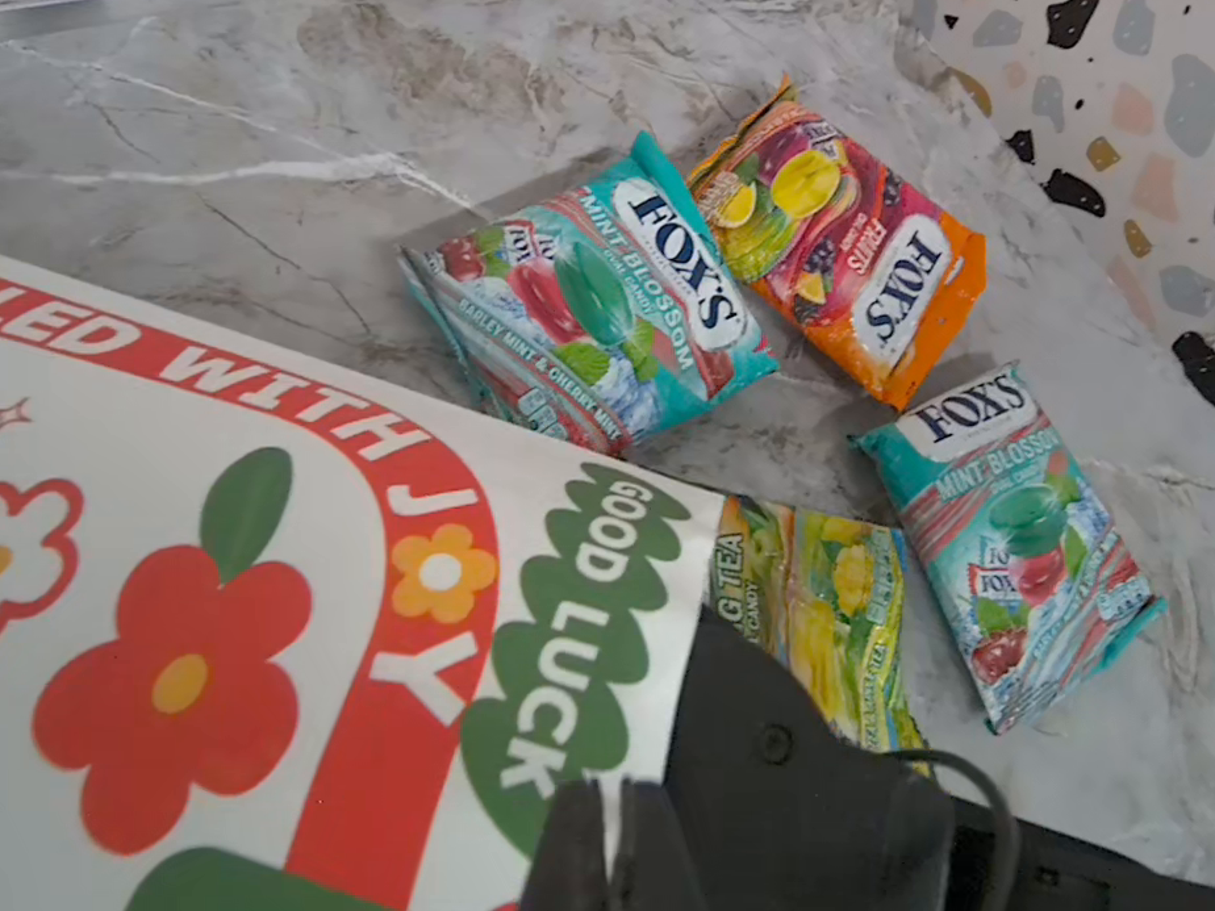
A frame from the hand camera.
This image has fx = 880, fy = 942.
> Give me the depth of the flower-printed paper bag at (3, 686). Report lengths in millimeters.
133 millimeters
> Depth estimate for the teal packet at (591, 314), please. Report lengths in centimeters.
40.0 centimeters
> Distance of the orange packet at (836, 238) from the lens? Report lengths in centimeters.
47.6 centimeters
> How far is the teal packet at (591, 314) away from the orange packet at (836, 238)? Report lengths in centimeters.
15.6 centimeters
